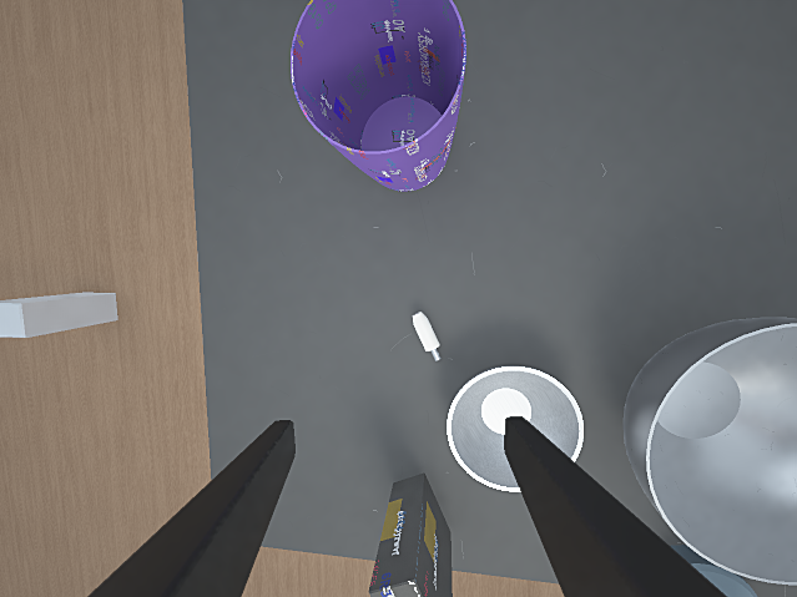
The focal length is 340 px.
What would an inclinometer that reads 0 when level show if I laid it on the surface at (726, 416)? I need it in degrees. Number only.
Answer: 1
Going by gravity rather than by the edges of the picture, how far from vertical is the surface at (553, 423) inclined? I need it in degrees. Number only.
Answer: 47
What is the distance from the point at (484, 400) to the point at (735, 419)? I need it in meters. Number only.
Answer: 0.182
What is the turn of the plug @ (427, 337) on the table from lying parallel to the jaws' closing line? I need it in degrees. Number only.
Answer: 66
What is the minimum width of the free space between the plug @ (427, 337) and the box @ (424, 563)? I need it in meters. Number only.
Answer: 0.101
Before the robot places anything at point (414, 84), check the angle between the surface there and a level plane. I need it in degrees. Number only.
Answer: 86
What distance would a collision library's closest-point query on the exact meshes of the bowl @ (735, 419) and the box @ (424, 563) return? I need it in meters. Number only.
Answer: 0.142
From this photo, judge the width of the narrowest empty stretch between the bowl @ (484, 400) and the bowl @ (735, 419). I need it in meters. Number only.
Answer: 0.023
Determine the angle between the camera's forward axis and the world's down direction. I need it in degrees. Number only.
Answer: 10
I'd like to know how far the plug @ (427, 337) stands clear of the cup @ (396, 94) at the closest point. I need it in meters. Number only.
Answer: 0.094
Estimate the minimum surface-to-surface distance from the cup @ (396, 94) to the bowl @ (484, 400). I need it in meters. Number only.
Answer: 0.141
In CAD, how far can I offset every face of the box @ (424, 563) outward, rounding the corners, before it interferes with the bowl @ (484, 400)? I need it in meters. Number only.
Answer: 0.041
